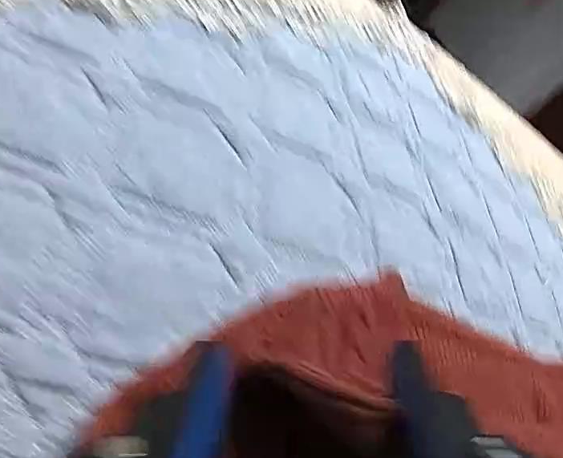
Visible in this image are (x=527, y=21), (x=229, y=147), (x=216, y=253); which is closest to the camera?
(x=216, y=253)

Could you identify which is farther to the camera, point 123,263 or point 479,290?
point 479,290

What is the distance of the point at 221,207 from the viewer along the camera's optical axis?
0.182 meters

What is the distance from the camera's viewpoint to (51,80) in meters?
0.164

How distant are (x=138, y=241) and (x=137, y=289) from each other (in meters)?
0.017

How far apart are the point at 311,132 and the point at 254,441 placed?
15.5cm

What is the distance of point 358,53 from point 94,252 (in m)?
0.241

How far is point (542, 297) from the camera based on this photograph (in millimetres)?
294

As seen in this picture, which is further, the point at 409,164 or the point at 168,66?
the point at 409,164

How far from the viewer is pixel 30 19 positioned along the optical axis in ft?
0.564

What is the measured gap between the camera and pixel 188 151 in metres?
0.187

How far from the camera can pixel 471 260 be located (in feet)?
0.859

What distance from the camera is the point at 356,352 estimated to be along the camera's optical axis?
0.170m

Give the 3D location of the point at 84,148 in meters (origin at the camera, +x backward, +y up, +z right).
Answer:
(-0.159, 0.027, -0.068)

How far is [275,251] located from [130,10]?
13.5 centimetres

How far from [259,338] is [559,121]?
8.146 feet

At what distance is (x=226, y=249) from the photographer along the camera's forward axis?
174 millimetres

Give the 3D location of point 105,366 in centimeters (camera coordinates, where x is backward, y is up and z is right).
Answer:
(-12.8, -3.8, -4.9)

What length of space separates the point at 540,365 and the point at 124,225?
21.9 centimetres

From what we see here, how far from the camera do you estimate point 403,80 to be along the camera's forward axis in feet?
1.108

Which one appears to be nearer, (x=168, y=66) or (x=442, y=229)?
(x=168, y=66)

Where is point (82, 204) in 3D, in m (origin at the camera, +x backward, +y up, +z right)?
(-0.149, 0.008, -0.064)

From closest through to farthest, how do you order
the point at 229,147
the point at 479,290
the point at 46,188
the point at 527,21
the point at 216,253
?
the point at 46,188
the point at 216,253
the point at 229,147
the point at 479,290
the point at 527,21
